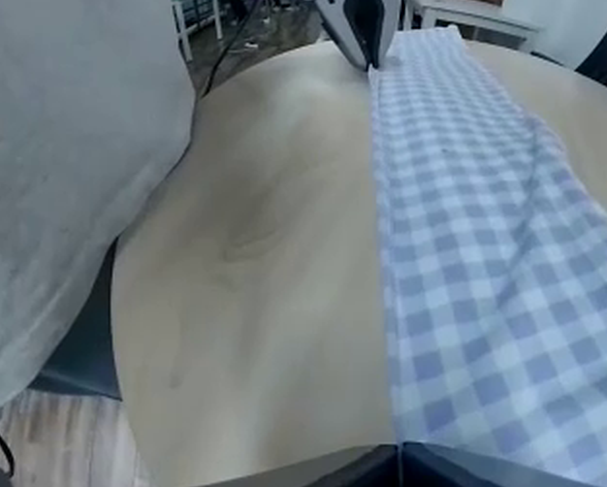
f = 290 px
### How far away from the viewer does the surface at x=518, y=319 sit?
0.118 m.

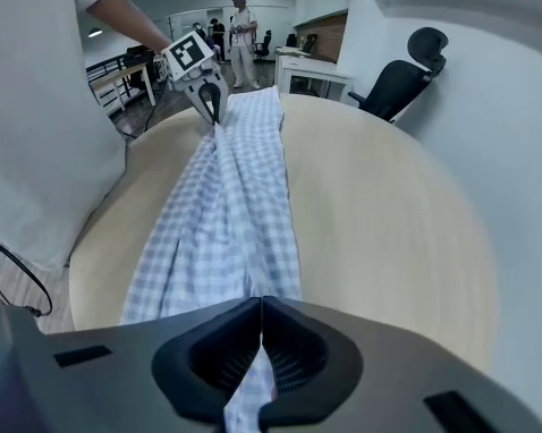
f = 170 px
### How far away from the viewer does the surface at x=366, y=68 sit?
1.110 m.

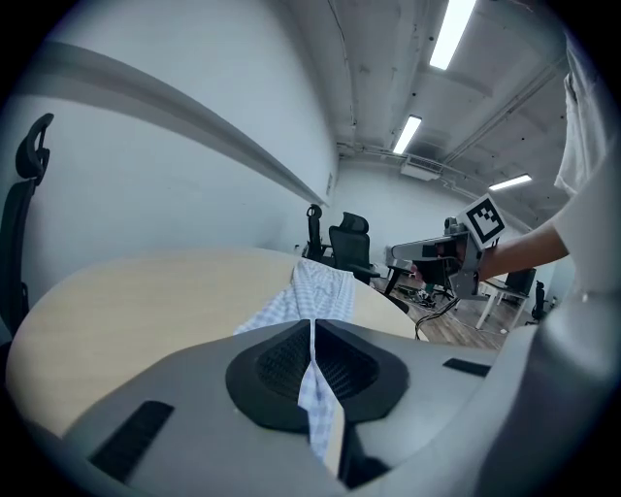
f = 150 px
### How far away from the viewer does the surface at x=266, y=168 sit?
1.451 m.

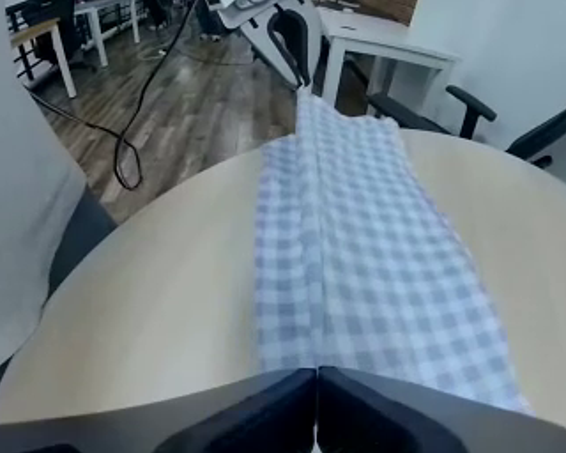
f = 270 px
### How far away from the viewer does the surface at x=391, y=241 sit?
0.238 m.

